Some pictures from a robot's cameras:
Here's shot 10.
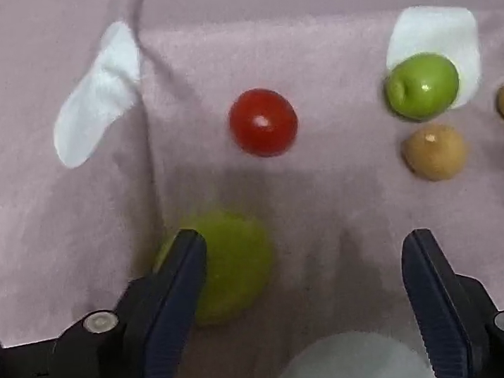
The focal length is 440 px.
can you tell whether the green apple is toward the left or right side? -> right
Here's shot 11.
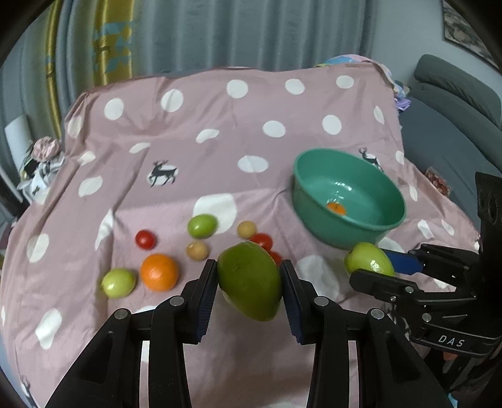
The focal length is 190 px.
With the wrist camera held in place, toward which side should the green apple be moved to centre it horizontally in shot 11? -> right
